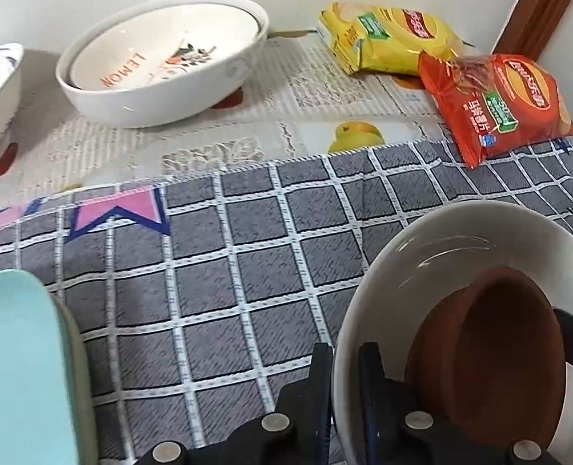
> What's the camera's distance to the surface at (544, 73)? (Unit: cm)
28.6 cm
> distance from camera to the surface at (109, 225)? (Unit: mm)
231 mm
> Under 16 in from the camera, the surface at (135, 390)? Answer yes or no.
yes
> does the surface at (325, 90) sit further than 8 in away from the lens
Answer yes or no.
yes
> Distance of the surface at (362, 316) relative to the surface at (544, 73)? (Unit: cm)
38.6 cm
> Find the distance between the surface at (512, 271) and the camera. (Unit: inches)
4.0 in
